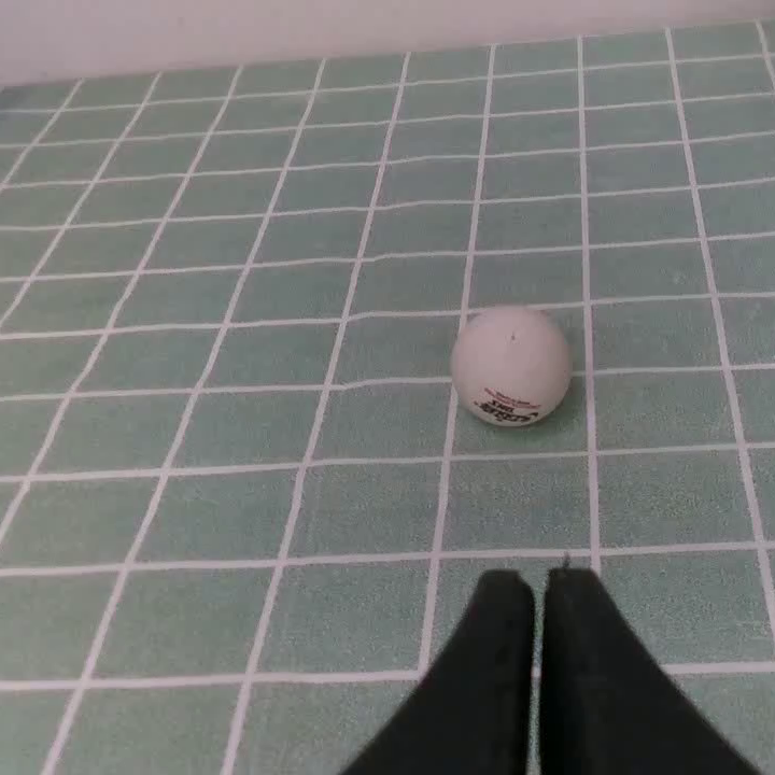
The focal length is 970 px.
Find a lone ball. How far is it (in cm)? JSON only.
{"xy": [512, 365], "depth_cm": 30.9}
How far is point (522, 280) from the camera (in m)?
0.40
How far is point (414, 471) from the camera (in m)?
0.33
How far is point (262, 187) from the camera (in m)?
0.47
